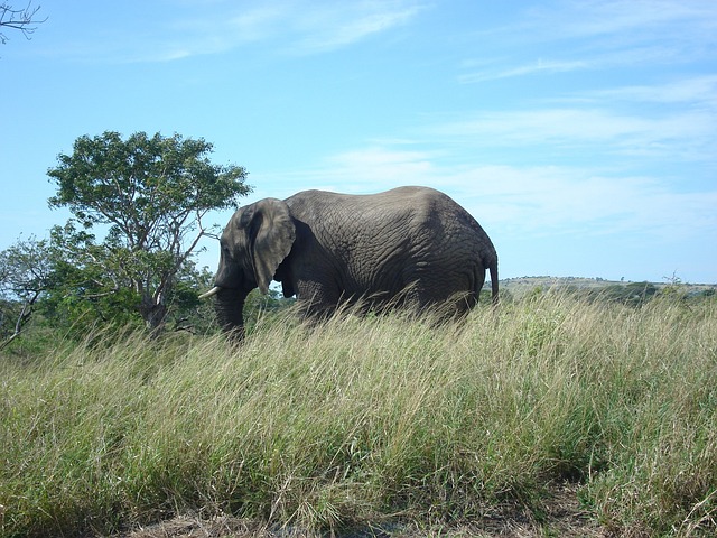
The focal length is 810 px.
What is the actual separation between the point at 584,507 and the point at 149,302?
41.0ft

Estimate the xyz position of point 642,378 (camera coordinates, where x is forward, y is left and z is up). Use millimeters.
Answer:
(6160, -2173, -836)

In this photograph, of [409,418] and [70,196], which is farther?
[70,196]

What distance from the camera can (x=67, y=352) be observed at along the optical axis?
8680mm

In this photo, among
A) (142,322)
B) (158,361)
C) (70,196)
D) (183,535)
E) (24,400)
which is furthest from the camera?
(70,196)

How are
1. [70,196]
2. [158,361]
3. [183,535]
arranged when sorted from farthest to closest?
1. [70,196]
2. [158,361]
3. [183,535]

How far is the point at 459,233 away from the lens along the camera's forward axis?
966cm

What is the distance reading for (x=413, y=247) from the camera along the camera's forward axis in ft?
31.8

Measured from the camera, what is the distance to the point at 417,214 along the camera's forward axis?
9711 mm

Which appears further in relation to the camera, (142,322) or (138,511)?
(142,322)

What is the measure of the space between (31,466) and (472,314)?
4.67 metres

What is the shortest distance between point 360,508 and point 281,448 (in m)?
0.61

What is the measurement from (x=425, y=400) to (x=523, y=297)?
3.72m

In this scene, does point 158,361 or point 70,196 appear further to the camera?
point 70,196

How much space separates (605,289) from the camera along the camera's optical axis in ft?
33.7

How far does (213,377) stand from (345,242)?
4602 millimetres

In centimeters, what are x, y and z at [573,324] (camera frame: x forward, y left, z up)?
(714, -190, -49)

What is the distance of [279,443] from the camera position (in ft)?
16.1

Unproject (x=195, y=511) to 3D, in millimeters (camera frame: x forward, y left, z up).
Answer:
(4797, 971, -1445)

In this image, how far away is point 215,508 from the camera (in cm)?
471

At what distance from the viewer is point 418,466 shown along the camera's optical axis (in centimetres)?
501

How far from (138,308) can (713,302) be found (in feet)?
34.1

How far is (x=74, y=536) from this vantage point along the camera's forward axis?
470 centimetres
